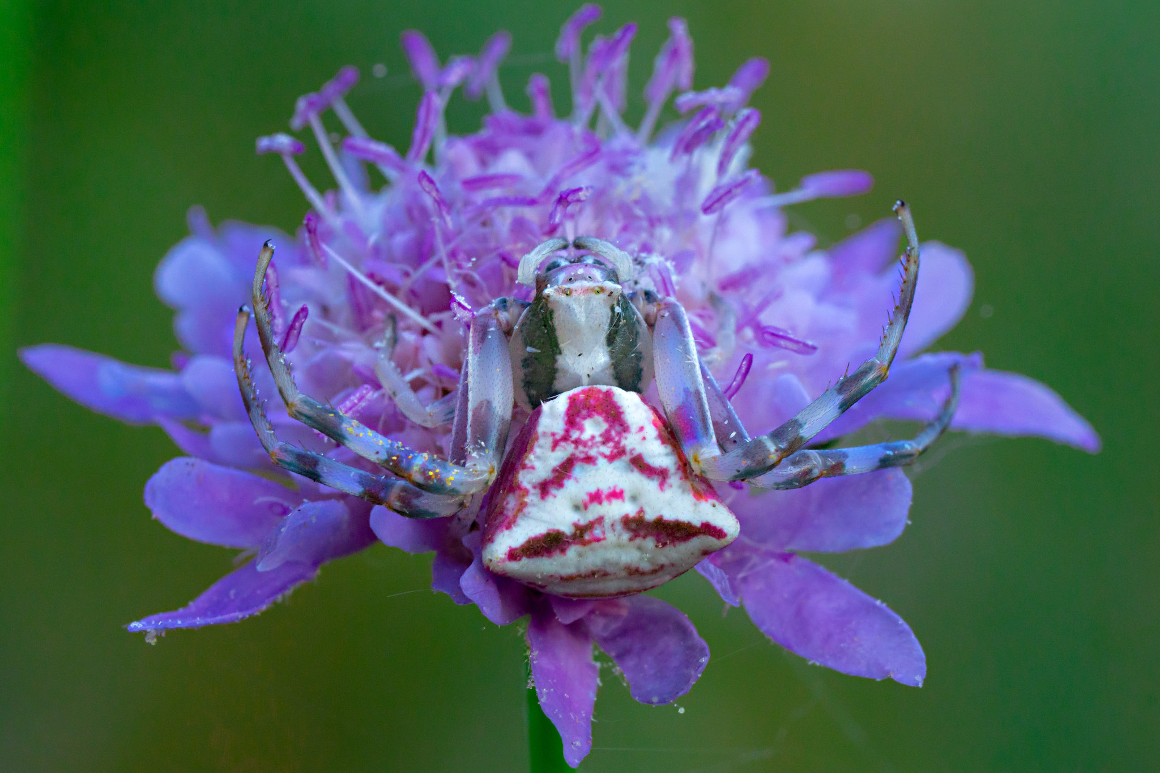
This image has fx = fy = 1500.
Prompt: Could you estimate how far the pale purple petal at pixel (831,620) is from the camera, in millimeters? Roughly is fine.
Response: Around 32 millimetres.

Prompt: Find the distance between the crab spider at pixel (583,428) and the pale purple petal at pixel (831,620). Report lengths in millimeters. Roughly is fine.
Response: Around 7 millimetres.

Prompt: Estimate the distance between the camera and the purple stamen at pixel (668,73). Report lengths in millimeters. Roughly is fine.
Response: Around 41 millimetres.

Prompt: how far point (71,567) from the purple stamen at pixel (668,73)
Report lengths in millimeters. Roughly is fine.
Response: Around 28 millimetres.

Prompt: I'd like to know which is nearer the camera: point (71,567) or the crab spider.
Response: The crab spider.

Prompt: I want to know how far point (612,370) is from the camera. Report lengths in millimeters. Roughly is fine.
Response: Around 31 millimetres.

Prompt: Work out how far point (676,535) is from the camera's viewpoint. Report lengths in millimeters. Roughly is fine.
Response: Around 29 millimetres.

